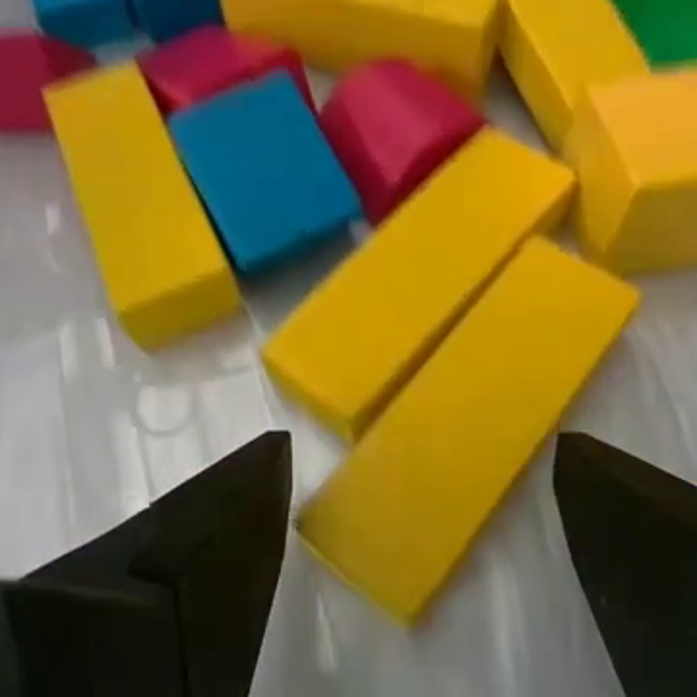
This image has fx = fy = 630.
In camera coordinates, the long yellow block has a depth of 11 cm.
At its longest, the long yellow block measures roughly 8 cm.
